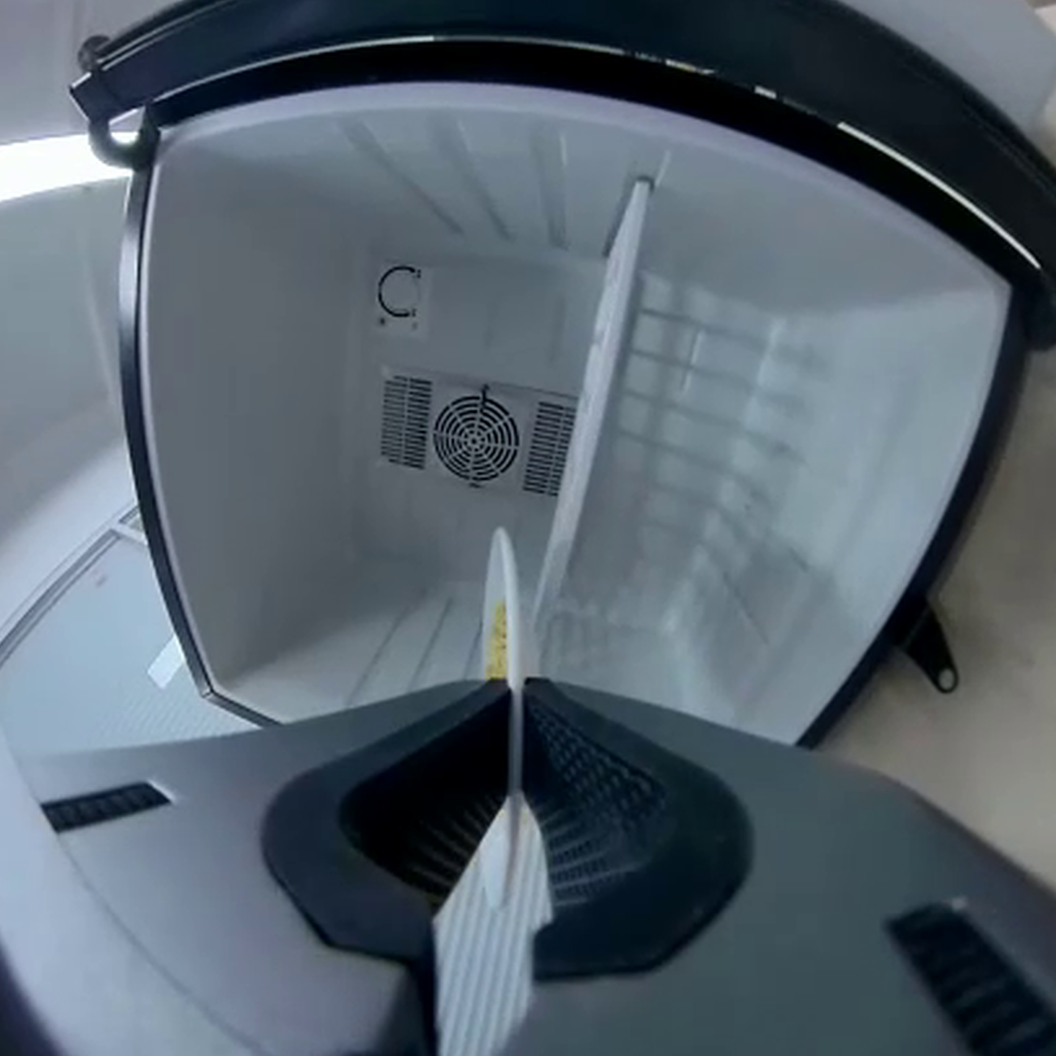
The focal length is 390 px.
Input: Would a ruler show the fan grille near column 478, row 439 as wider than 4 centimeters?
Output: Yes.
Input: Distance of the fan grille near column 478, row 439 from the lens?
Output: Roughly 35.2 centimeters.
